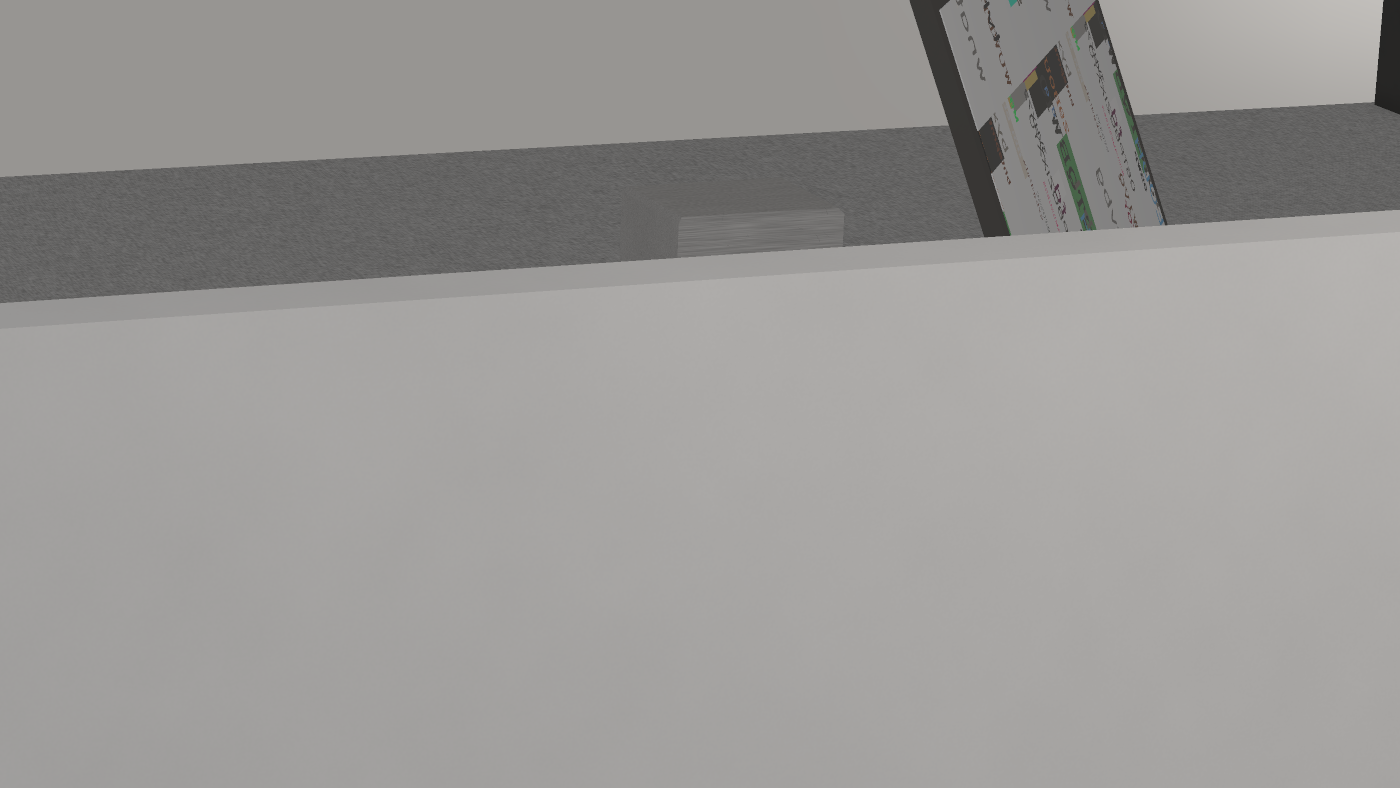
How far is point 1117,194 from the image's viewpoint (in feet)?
6.006

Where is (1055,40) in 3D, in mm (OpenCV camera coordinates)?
(154, -153, 1790)

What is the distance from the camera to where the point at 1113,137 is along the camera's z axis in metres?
1.854

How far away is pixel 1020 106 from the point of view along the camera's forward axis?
1.692 meters

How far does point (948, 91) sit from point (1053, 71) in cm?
17.8

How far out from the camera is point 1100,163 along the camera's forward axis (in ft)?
5.949

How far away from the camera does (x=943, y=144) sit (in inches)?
258.53

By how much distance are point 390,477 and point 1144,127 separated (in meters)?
5.925

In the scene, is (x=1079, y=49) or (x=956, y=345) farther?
(x=1079, y=49)

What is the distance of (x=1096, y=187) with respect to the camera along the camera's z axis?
5.881ft

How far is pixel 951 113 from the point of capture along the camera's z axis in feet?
5.260

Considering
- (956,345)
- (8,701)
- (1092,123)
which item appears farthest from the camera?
(1092,123)

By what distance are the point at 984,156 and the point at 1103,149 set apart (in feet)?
0.740

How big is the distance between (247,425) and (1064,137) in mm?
918

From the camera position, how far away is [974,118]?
161.1 cm

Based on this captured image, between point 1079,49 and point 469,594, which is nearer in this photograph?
point 469,594

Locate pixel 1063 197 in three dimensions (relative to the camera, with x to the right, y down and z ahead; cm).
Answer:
(15.2, -8.2, 172.5)

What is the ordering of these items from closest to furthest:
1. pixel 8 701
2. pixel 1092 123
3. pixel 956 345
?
pixel 8 701, pixel 956 345, pixel 1092 123

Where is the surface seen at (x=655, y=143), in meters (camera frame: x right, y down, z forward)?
(-0.070, -0.393, 6.489)

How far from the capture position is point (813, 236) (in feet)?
10.070

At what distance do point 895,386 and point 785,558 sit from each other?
0.153ft

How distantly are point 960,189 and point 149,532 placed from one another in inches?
213.44
